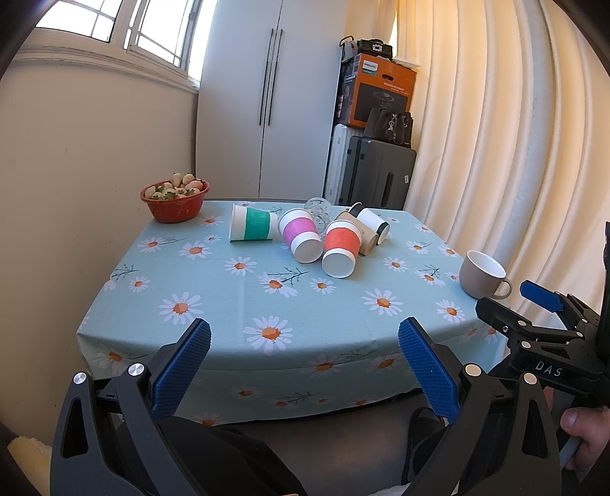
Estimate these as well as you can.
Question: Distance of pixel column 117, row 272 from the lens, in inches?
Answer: About 12.6 inches

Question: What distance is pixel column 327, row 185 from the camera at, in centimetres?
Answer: About 182.6 centimetres

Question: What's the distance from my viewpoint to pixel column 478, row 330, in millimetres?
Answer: About 354 millimetres

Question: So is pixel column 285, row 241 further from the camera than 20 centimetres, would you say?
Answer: Yep

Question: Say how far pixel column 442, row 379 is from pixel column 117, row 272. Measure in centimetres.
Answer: About 46.2 centimetres

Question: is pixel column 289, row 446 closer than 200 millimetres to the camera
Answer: Nope

